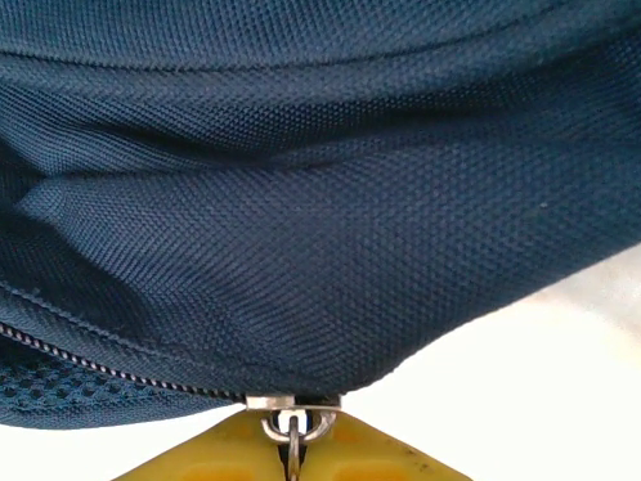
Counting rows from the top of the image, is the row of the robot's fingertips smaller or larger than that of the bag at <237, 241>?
Larger
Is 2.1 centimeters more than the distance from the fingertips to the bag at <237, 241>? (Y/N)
N
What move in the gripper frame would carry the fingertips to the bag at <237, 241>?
Left by 0.9 centimeters / up by 3.7 centimeters / forward by 0.6 centimeters
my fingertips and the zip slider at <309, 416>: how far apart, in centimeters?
About 1 centimeter
